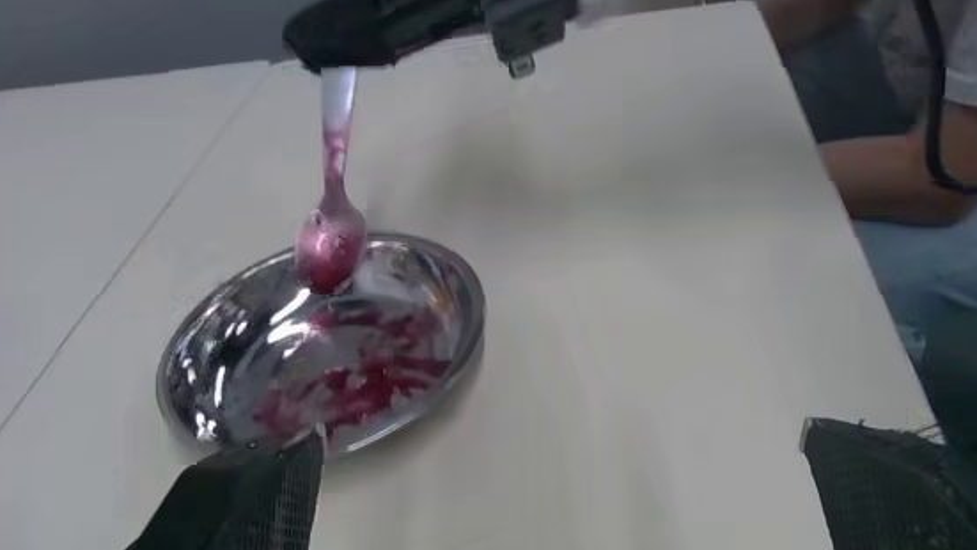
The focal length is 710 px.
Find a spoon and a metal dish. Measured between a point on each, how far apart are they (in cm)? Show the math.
Spoon: at (334, 236), depth ~ 31.1 cm
Metal dish: at (270, 361), depth ~ 30.9 cm
Difference in the image plane ~ 6.2 cm
Depth difference = 31.1 - 30.9 = 0.2 cm
Straight-line distance = sqrt(difference in the image plane**2 + depth difference**2) = sqrt(6.2**2 + 0.2**2) = 6.2 cm
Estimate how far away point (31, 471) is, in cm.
29.5
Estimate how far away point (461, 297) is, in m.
0.296
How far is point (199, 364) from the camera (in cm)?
29.6
